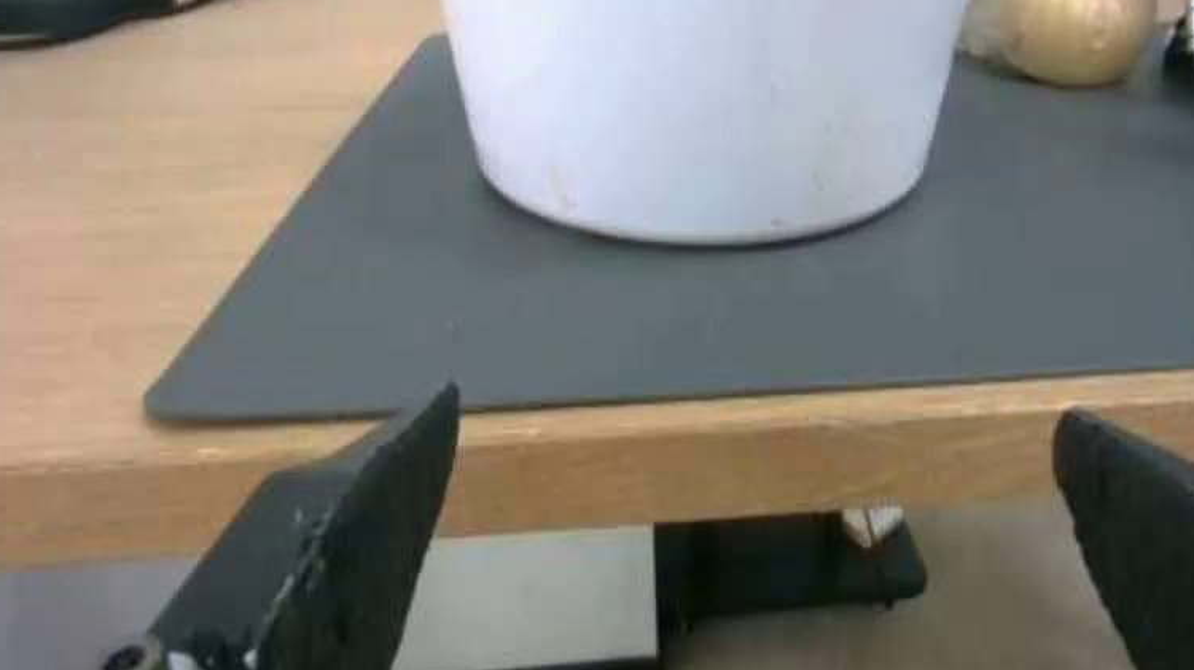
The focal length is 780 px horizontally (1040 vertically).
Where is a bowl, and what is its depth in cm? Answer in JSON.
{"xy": [712, 50], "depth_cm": 23.2}
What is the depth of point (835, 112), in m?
0.25
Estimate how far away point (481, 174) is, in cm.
32.7
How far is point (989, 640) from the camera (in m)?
1.22
